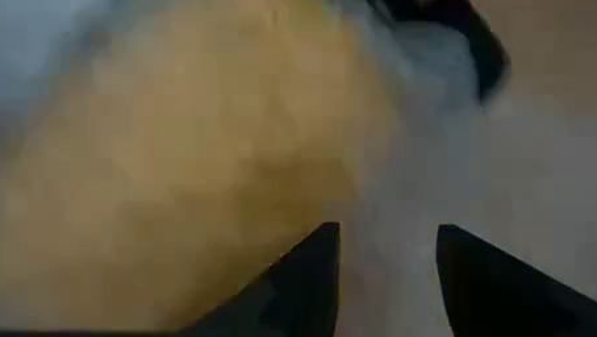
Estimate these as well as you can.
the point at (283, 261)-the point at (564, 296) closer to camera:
point at (564, 296)
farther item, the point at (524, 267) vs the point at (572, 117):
point at (572, 117)
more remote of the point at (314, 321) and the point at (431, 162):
point at (431, 162)
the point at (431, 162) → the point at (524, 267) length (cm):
15
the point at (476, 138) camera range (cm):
22
